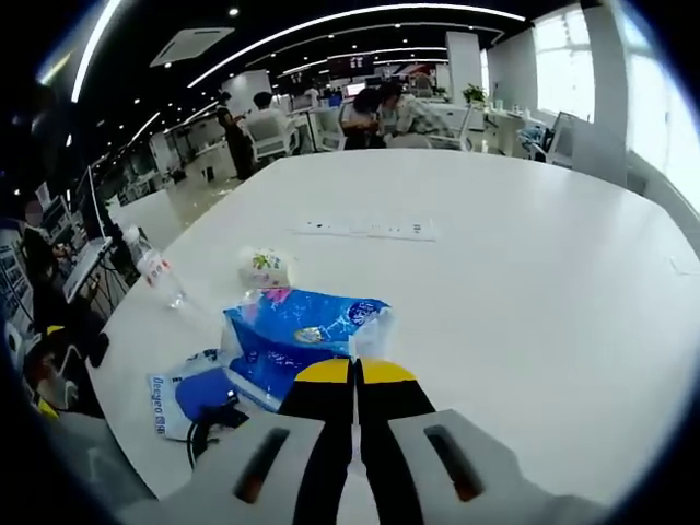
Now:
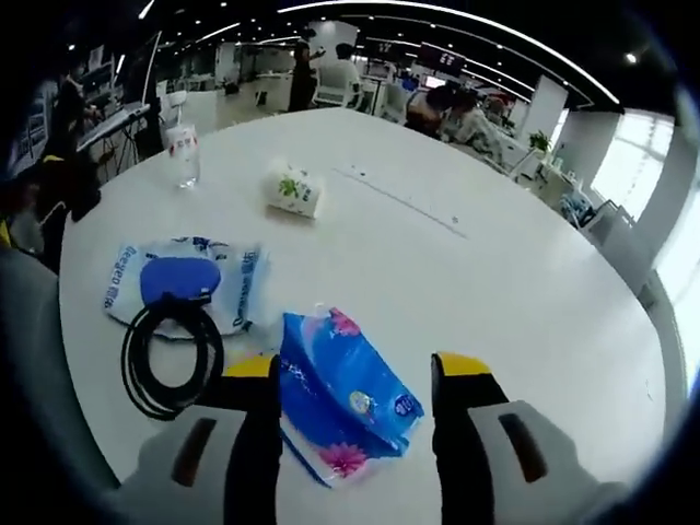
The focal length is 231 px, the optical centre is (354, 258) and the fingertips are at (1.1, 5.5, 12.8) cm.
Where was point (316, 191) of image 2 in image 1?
[284, 261]
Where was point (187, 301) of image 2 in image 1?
[221, 406]
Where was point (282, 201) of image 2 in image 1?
[257, 277]
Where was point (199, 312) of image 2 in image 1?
[234, 411]
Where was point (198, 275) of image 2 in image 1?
[220, 382]
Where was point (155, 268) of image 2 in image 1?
[185, 389]
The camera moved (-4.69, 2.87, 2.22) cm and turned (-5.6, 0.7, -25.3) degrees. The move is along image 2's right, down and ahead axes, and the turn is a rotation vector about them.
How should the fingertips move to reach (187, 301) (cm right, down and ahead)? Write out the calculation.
Match in image 1: (221, 406)
Lens distortion: too large to triangulate
Estimated depth ≈ 16.8 cm
Right of the camera ≈ -15.2 cm
Down from the camera ≈ 3.9 cm
From the fingertips = (right, down, depth) − fingertips = (-15.2, 3.9, 16.8) − (1.1, 5.5, 12.8) = (-16.3, -1.6, 4.0) cm
Is that point where the fingertips would close? no
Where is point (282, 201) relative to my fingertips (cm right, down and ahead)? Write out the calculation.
Match in image 1: (257, 277)
Lens distortion: too large to triangulate
Estimated depth ≈ 30.4 cm
Right of the camera ≈ -10.0 cm
Down from the camera ≈ -7.8 cm
From the fingertips = (right, down, depth) − fingertips = (-10.0, -7.8, 30.4) − (1.1, 5.5, 12.8) = (-11.1, -13.3, 17.6) cm
Is that point where the fingertips would close? no
